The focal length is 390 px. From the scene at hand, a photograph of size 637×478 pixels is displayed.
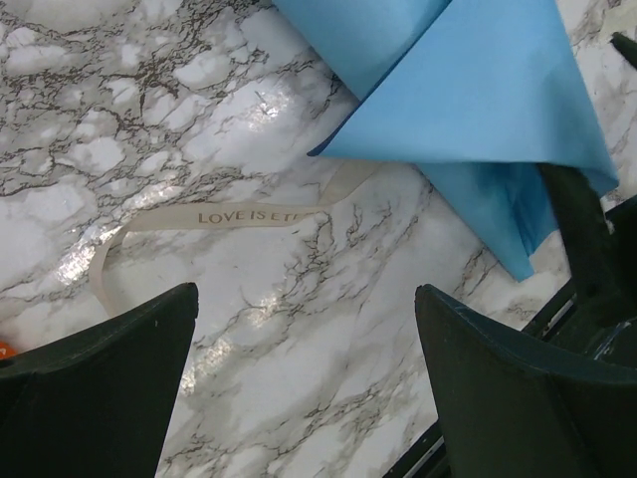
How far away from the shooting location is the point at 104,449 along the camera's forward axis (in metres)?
0.086

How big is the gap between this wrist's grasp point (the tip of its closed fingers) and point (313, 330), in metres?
0.183

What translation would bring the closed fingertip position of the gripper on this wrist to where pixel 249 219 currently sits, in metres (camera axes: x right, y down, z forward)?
(-0.048, -0.037, 0.148)

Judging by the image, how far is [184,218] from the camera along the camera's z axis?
0.926 feet

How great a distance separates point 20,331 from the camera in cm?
25.5

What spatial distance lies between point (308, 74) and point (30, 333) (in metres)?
0.269

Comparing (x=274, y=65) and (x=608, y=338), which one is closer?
(x=274, y=65)

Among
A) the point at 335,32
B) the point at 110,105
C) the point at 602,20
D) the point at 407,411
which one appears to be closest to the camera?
the point at 335,32

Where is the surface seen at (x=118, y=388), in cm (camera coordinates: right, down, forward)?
(-4.8, 3.5, 9.2)

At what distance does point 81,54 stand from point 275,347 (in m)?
0.247

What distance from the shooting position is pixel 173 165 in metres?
0.277

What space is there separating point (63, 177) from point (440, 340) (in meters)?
0.258

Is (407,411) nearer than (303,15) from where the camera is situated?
No

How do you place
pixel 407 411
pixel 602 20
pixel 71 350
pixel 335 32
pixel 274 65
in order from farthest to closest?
1. pixel 602 20
2. pixel 407 411
3. pixel 274 65
4. pixel 335 32
5. pixel 71 350

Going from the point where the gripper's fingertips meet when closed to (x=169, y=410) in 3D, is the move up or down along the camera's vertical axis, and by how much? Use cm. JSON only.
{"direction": "down", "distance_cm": 3.5}

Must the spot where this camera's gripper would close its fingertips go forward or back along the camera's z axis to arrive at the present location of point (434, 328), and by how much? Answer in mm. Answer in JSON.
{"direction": "back", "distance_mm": 21}

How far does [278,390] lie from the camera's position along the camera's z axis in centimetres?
31.9

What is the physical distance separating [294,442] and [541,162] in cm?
28.5

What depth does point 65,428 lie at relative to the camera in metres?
0.073

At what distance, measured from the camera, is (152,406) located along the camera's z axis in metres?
0.111

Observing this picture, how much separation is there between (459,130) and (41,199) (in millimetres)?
269

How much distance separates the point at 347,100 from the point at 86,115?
19.0 centimetres

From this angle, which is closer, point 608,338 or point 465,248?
point 465,248

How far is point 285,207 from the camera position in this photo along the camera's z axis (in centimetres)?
30.5

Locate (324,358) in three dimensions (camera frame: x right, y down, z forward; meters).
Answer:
(0.003, 0.097, 0.330)

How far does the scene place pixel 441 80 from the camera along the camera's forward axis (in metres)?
0.227

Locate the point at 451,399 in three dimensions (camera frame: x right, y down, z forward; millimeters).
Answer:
(37, 45, 111)
